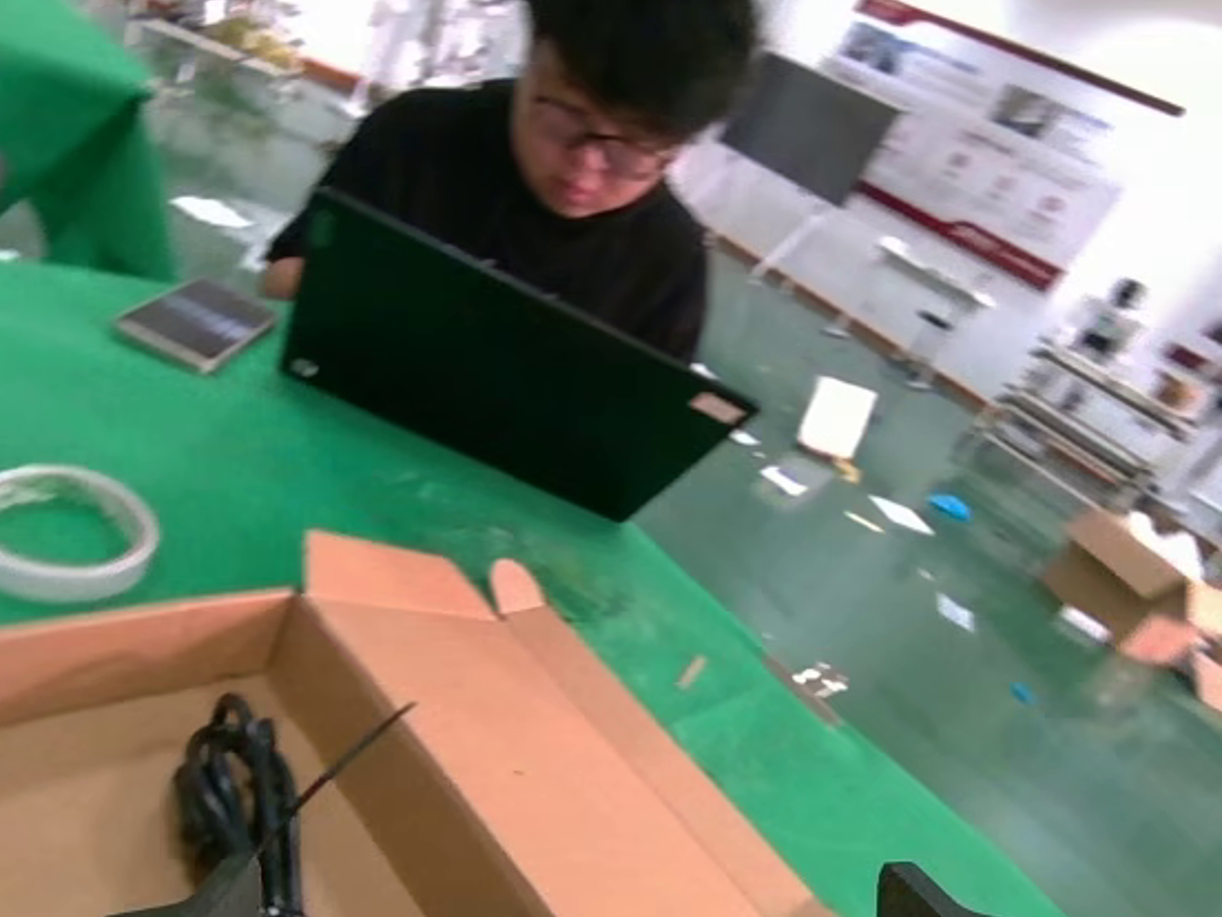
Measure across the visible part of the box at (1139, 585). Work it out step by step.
Physical span ≈ 33.5 cm
Edge pixels: (1109, 627), (1160, 557)
Span in the image = √((1160 - 1109)² + (627 - 557)²) = 87 px
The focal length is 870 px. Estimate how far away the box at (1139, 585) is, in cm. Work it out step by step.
Distance = focal length × physical span / span in the image = 870 × 33.5 / 87 = 335.0 cm
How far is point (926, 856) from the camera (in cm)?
55.8
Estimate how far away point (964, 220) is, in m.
5.82
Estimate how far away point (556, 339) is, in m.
0.59
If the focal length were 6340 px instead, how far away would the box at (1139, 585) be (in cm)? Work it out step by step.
Distance = focal length × physical span / span in the image = 6340 × 33.5 / 87 = 2441.3 cm
